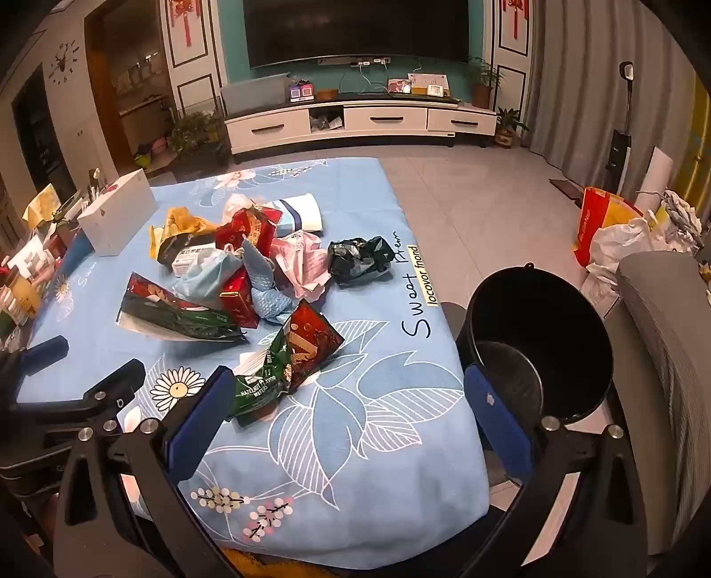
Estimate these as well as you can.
the depth at the TV cabinet at (355, 122)?
=> It's about 164.0 cm away.
In terms of distance from the camera, does the point at (188, 107) exceed the point at (187, 254)?
=> Yes
What is the depth value of the black bucket at (538, 337)?
=> The depth is 37.0 cm.
Given 16 cm, is the green-and-red wafer wrapper at (289, 360) nearer the camera than that?
=> No
